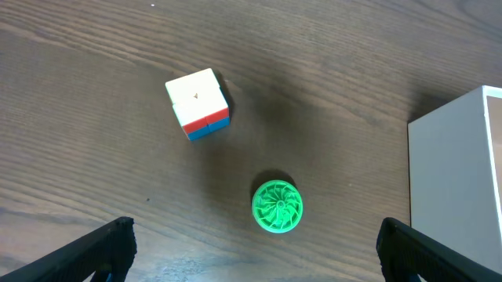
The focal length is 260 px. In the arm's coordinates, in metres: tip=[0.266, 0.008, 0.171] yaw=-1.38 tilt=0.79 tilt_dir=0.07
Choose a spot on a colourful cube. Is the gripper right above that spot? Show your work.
Colourful cube: at (194, 91)
Where the gripper would land: (231, 228)
Error right in the picture ~ -0.043 m
Error up in the picture ~ 0.127 m
Picture right, in the arm's axes = (cos(yaw), sin(yaw)) = (cos(-1.38), sin(-1.38)) = (0.190, -0.982)
Picture up, in the arm's axes = (-sin(yaw), cos(yaw)) = (0.982, 0.190)
Move = error right * picture right + error up * picture up = -0.043 * (0.190, -0.982) + 0.127 * (0.982, 0.190) = (0.117, 0.066) m
Goal = tip + move = (0.266, 0.008) + (0.117, 0.066) = (0.383, 0.074) m
Length of the move = sqrt(0.117**2 + 0.066**2) = 0.134 m
Lined up (within 0.02 m)? 0.134 >= 0.02, so no
